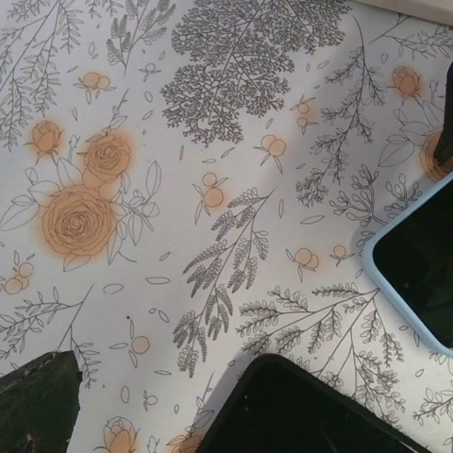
For the fingertips to be even with the light blue case at pixel (375, 274), the arm must advance 4.5 in.
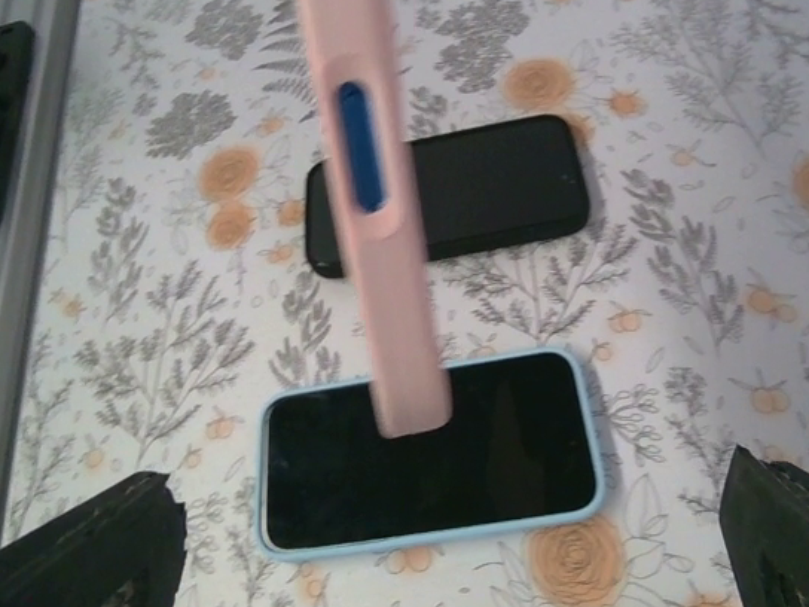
For the fingertips to be even with the pink-cased phone at pixel (399, 368), the arm must advance 0.7 in.
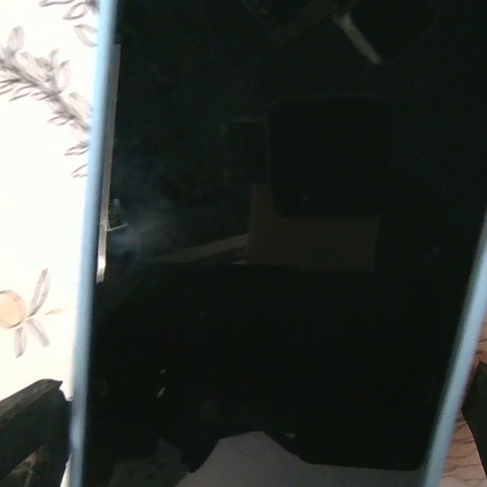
For the fingertips to be even with the phone at pixel (311, 127), the arm must advance 0.6 in.
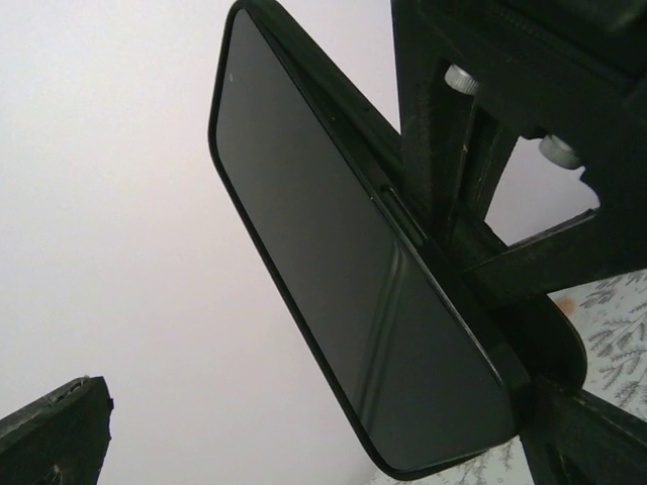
For the fingertips to be even with the black phone at pixel (423, 369), the arm must advance 0.6 in.
